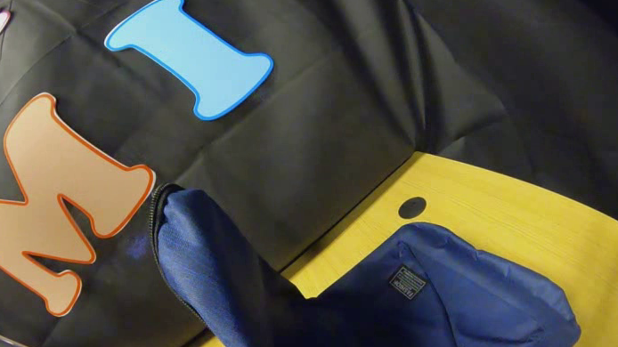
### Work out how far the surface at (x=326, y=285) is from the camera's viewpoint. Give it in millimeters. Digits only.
412

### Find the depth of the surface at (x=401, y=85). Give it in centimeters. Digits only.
47.2

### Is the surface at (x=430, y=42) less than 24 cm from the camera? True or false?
False.

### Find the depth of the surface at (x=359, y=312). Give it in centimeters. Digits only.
27.9

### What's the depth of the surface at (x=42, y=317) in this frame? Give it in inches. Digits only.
10.3

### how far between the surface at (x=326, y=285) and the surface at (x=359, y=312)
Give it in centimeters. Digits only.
13.9

